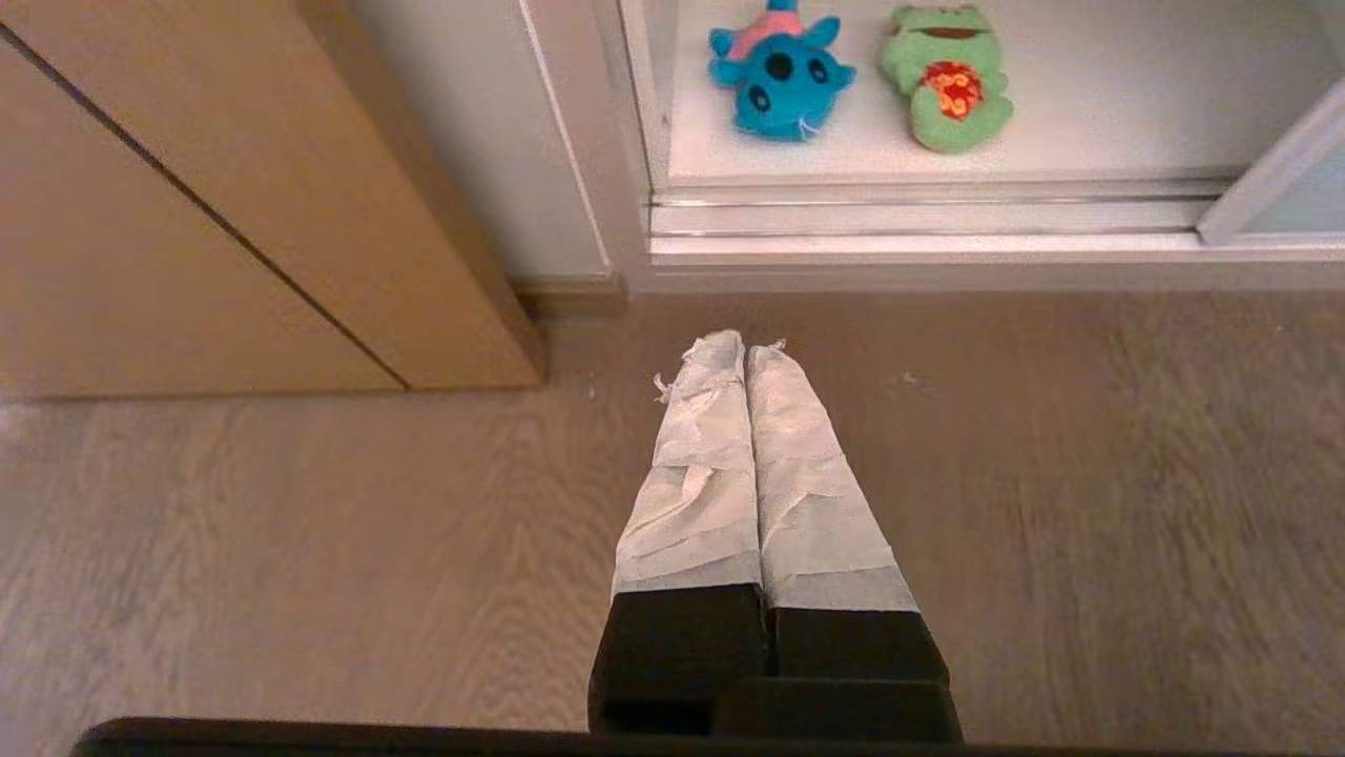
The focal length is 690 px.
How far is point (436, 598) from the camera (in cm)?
67.5
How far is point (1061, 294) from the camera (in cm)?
75.0
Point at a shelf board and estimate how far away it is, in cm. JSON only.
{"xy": [1160, 85], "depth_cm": 75.1}
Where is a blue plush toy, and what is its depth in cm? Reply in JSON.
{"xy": [772, 61], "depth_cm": 72.0}
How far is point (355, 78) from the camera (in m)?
0.37
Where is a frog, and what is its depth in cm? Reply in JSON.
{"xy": [940, 50], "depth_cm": 70.8}
